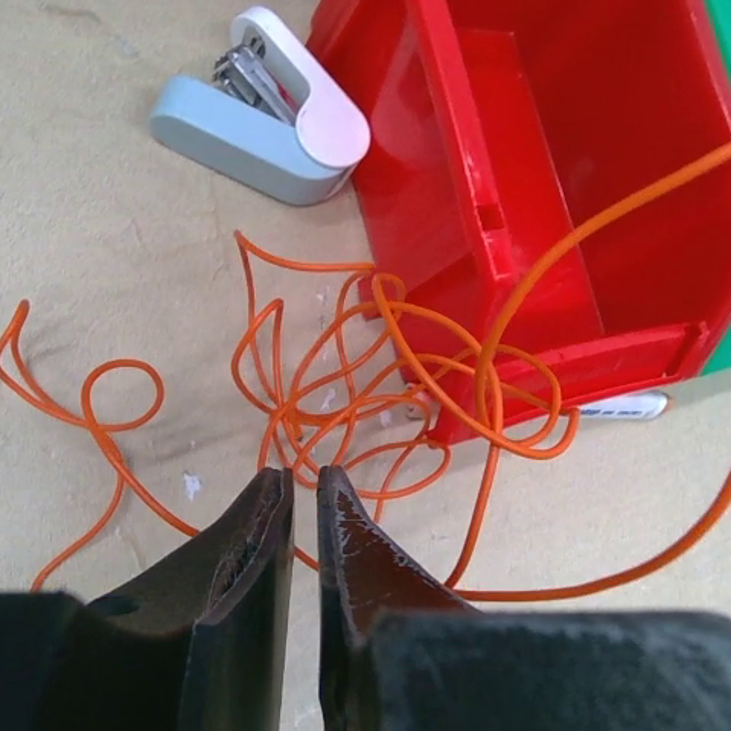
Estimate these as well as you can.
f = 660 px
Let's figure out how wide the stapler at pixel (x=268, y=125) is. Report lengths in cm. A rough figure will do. Around 6 cm.
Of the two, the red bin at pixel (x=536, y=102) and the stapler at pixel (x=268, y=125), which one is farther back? The red bin.
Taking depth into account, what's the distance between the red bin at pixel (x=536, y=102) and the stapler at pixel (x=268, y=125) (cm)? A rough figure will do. Around 14 cm.
